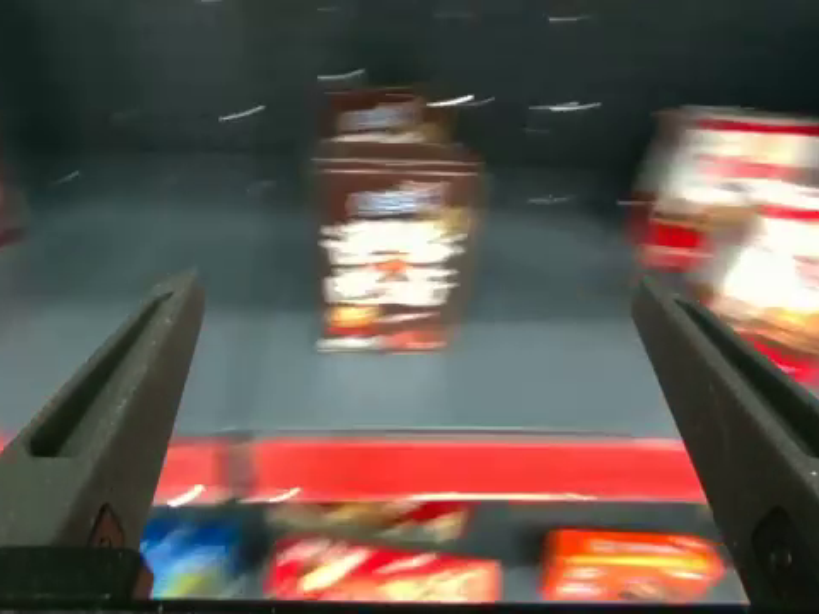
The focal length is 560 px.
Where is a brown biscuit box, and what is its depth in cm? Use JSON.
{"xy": [398, 188], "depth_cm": 29.9}
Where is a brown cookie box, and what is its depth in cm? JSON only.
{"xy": [360, 167], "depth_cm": 29.7}
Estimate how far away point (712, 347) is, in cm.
9.8
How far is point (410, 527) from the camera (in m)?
0.633
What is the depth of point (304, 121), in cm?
48.8
